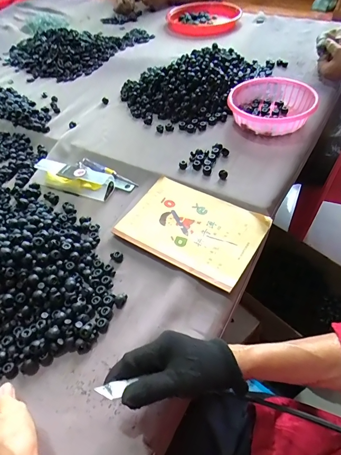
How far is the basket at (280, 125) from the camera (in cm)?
61.7
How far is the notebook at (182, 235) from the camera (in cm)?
48.0
